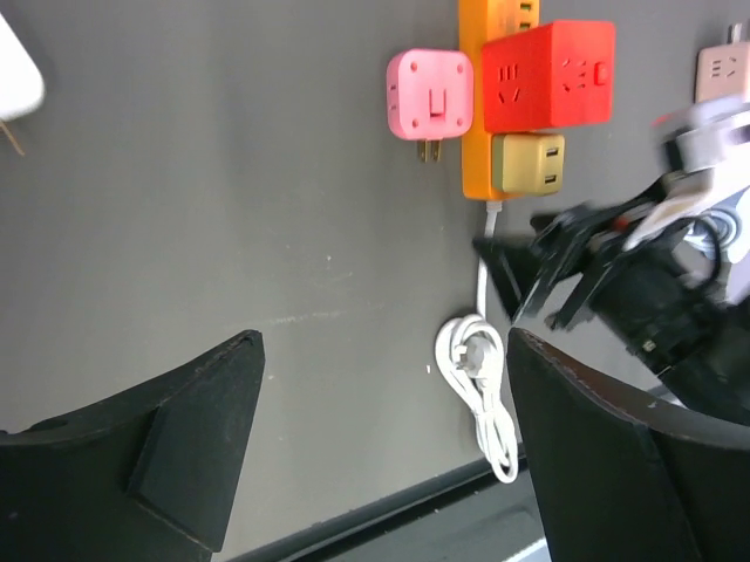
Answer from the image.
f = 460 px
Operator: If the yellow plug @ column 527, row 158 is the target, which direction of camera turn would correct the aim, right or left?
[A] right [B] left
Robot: A
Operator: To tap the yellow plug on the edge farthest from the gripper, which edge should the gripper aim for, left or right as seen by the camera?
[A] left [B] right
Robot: B
